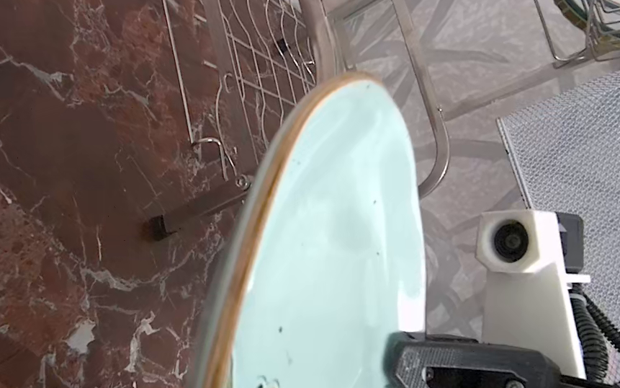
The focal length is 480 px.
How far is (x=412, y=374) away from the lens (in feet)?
0.727

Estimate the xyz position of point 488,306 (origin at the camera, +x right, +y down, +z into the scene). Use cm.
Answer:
(9.5, 6.0, 30.0)

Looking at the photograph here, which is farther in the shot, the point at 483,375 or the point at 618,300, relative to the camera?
the point at 618,300

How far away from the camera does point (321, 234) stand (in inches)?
6.54

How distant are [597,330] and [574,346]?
1.12 inches

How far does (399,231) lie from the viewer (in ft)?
0.709

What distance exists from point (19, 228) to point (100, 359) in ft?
0.268

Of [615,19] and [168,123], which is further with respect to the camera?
[615,19]

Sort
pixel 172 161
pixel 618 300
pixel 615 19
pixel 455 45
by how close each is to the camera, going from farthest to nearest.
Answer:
pixel 455 45 > pixel 618 300 > pixel 615 19 > pixel 172 161

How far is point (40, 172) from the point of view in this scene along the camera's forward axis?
25.0cm

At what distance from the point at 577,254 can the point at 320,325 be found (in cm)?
18.7

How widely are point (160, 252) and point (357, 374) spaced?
173 mm

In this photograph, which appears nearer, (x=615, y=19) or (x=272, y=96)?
(x=615, y=19)

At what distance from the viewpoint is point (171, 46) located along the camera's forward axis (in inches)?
16.31

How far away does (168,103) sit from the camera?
1.257 feet

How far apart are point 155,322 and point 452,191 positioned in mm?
583

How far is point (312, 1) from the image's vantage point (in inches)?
10.92

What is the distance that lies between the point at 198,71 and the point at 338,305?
31.9cm

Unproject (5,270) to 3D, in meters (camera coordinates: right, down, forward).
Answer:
(-0.151, 0.035, 0.211)

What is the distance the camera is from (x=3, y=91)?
0.794ft

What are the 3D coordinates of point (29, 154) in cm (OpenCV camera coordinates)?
(-15.7, -2.1, 24.6)

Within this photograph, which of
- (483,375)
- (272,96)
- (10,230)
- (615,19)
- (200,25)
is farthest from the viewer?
(272,96)

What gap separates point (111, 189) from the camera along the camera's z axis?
0.973 feet
